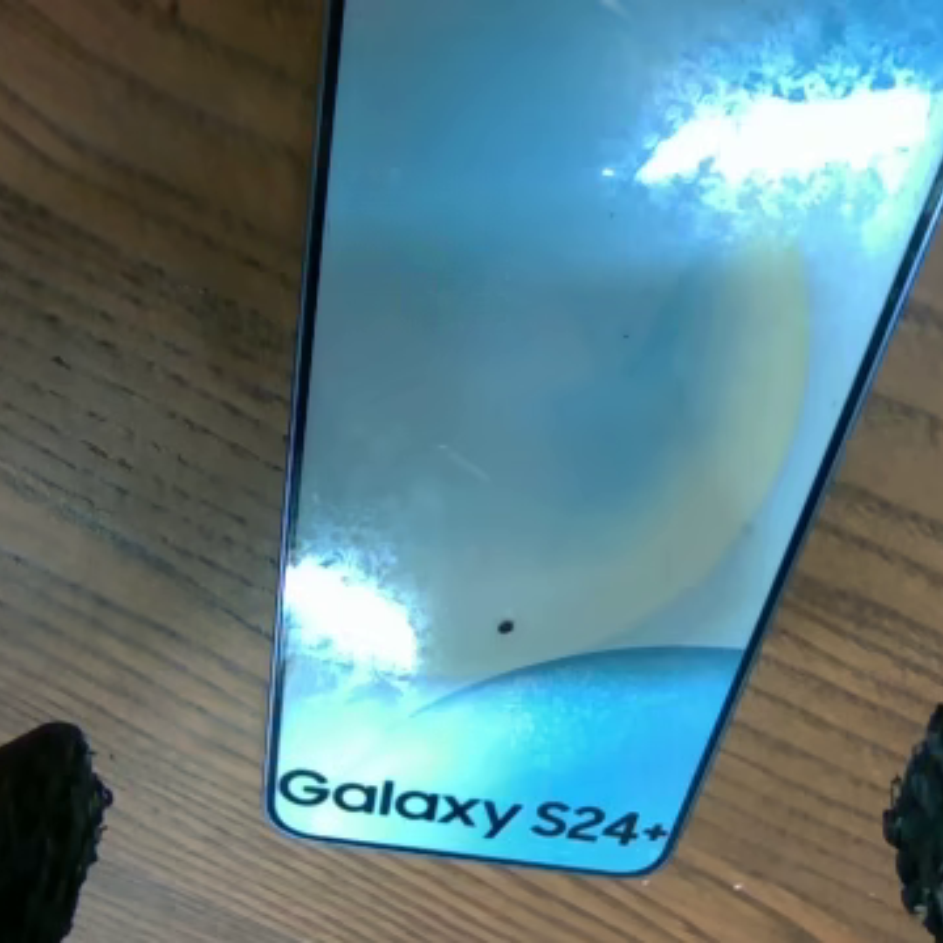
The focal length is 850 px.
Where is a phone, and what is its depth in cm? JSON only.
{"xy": [635, 179], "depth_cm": 9.8}
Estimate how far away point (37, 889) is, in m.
0.085
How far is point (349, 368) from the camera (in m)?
0.107
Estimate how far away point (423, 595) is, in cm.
12.4
